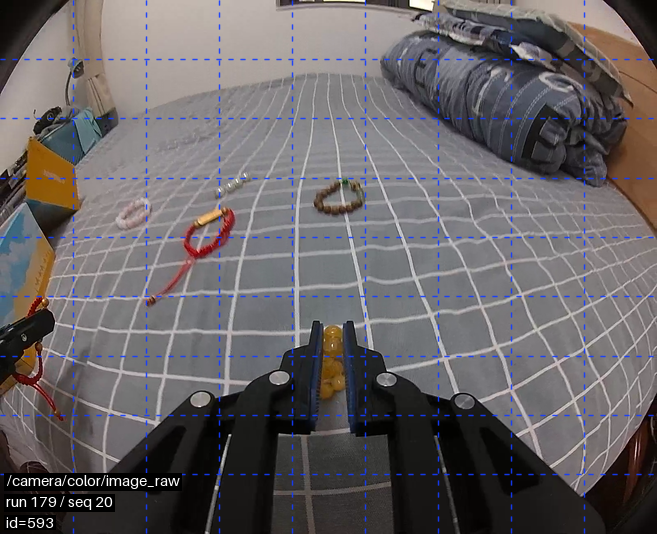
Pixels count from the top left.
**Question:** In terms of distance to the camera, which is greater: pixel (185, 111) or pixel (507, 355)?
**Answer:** Pixel (185, 111).

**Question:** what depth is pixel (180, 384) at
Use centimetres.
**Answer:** Roughly 13.4 centimeters.

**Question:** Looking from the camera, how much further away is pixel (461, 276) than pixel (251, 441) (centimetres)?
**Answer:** Roughly 15.3 centimeters.

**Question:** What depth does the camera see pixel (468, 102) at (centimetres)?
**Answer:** Roughly 44.6 centimeters.

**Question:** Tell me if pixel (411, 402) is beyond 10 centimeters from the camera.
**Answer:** No.

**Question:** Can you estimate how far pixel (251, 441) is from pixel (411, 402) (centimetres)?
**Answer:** Roughly 4.3 centimeters.

